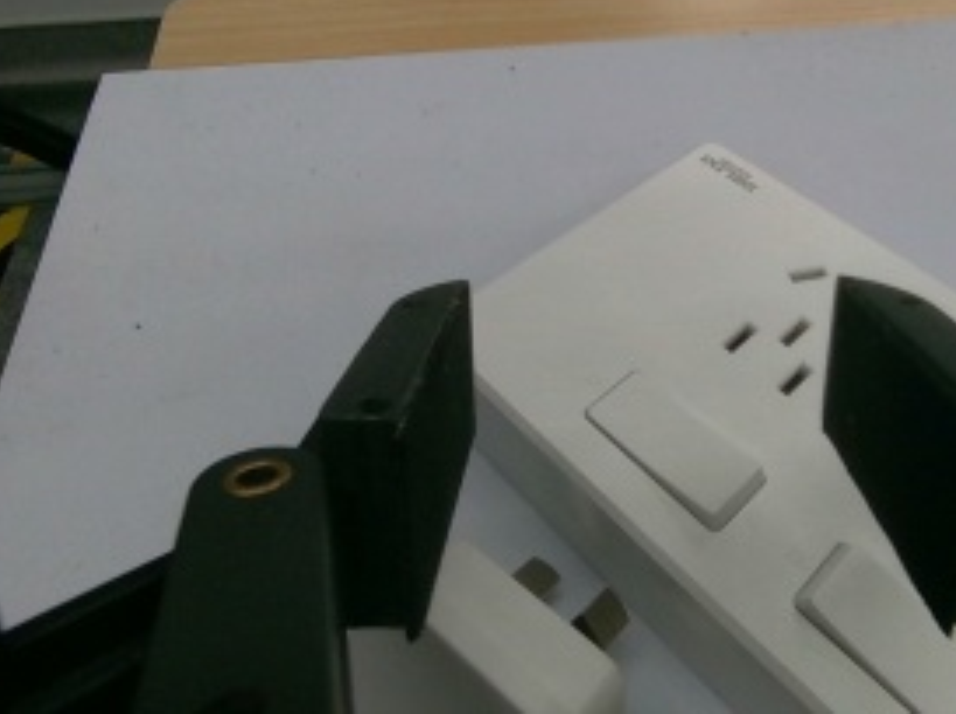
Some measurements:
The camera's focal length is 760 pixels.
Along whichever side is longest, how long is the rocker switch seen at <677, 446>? 3.0 centimeters
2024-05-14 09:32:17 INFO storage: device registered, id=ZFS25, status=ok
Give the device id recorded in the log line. The device id in the log line is ZFS25.
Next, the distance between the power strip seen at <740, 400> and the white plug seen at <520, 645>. 5.9 centimeters
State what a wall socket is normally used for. Supplying power to electrical devices.
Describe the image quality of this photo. The photo is somewhat soft and grainy, with muted lighting.
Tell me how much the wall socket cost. Can't tell from the photo.
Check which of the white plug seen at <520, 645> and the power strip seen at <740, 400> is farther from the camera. The power strip
